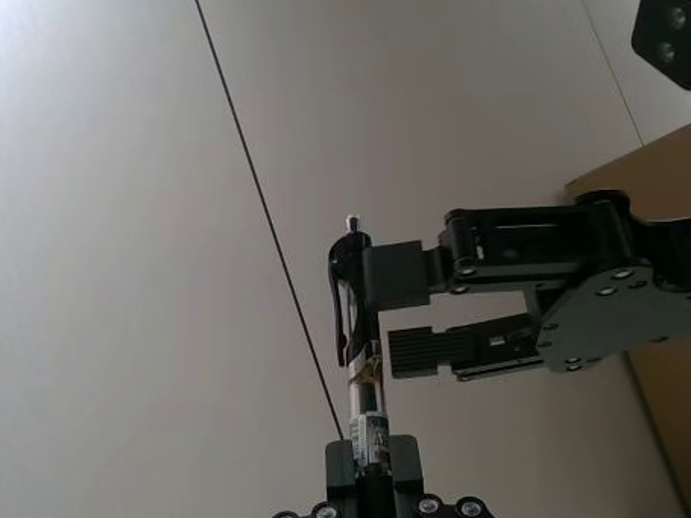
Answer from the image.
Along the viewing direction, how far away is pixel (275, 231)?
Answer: roughly 0.623m
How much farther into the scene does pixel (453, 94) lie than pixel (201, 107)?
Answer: roughly 0.276m
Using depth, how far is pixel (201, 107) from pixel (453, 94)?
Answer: roughly 0.423m
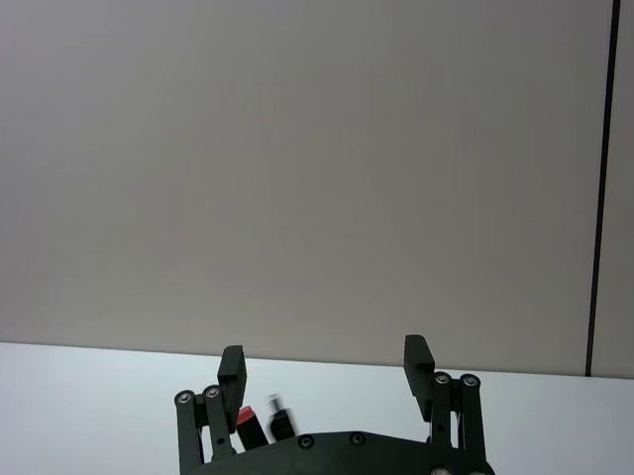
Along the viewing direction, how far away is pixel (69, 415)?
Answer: roughly 0.478m
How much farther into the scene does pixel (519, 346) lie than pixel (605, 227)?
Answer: roughly 0.069m
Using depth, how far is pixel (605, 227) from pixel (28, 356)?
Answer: roughly 0.783m
